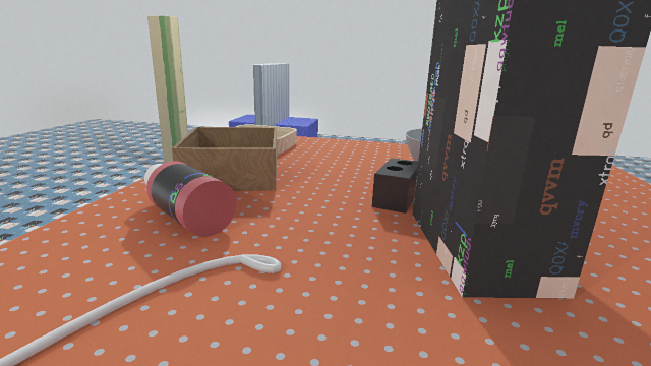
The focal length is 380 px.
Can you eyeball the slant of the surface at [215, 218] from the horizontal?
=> 90 deg.
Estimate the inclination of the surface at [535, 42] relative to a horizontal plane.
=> 90 deg.
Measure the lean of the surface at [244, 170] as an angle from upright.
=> 0 deg.
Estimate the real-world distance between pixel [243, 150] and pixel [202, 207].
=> 12 centimetres.
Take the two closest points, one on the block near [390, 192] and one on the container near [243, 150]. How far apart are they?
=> 12 centimetres.
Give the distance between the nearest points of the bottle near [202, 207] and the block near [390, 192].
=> 14 centimetres.
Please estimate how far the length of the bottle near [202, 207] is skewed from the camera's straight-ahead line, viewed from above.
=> 45 deg.
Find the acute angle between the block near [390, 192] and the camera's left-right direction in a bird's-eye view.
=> 67 deg.
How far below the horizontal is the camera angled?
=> 19 deg.
